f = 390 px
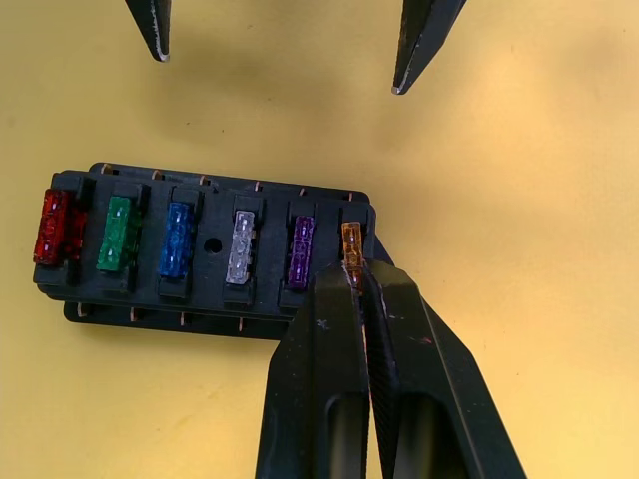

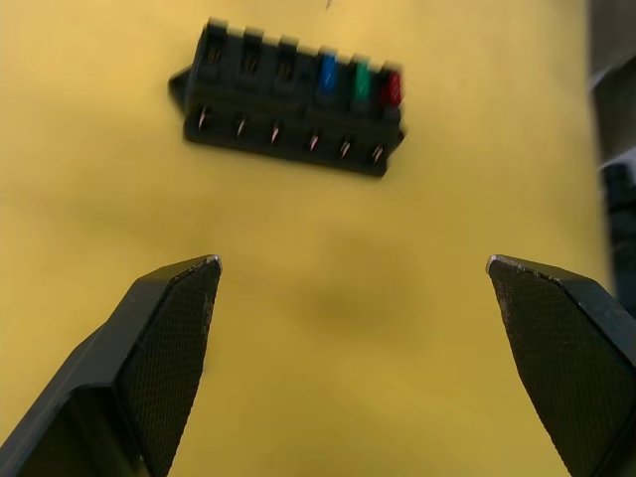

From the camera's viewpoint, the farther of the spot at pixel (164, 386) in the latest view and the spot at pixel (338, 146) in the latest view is the spot at pixel (338, 146) in the latest view.
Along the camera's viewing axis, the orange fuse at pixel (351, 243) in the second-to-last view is 103 mm out.
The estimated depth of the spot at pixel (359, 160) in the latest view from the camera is 174 mm.
